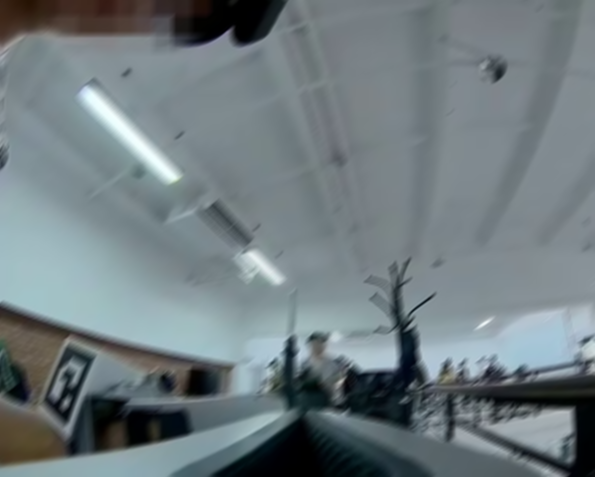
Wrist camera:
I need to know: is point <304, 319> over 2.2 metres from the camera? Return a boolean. true
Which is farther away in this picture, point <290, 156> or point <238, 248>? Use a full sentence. Seen from the camera, of point <290, 156> and point <238, 248> the further one is point <238, 248>.
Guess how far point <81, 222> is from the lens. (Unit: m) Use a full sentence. The z-distance from the camera to point <81, 222> is 2.84 metres.
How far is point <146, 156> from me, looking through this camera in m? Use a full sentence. From where the picture was taken, point <146, 156> is about 2.38 metres away.
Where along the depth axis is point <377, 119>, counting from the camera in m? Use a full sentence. The depth of point <377, 119> is 2.59 metres.
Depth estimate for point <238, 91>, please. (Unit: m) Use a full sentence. Point <238, 91> sits 2.37 metres from the camera.
